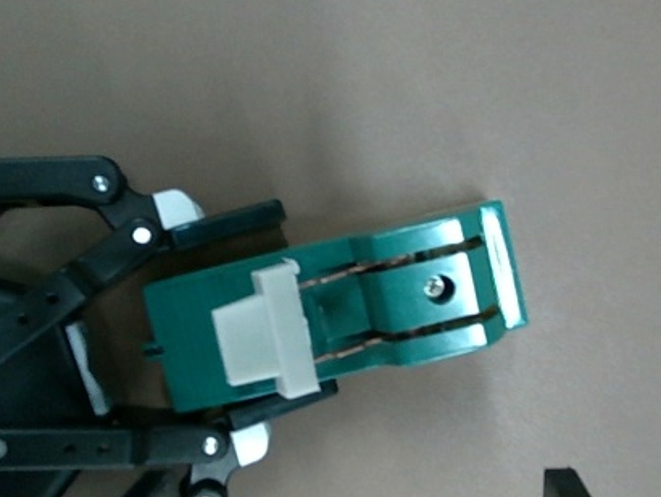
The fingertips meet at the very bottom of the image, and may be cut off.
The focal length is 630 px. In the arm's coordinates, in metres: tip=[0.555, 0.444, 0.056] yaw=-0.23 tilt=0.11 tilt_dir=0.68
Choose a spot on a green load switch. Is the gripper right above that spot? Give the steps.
Green load switch: pixel (278, 323)
Spot straight below the gripper: (359, 421)
Error right in the image: about -0.022 m
Error up in the image: about 0.043 m
Image right, in the arm's axes = (cos(yaw), sin(yaw)) = (cos(-0.23), sin(-0.23)) = (0.974, -0.228)
Image up, in the arm's axes = (-sin(yaw), cos(yaw)) = (0.228, 0.974)
Move = error right * image right + error up * image up = -0.022 * (0.974, -0.228) + 0.043 * (0.228, 0.974) = (-0.012, 0.047) m
New position = tip + move = (0.555, 0.444) + (-0.012, 0.047) = (0.543, 0.491) m
Distance to move = sqrt((-0.012)^2 + 0.047^2) = 0.049 m
Lined up (within 0.02 m)? 0.049 >= 0.02, so no
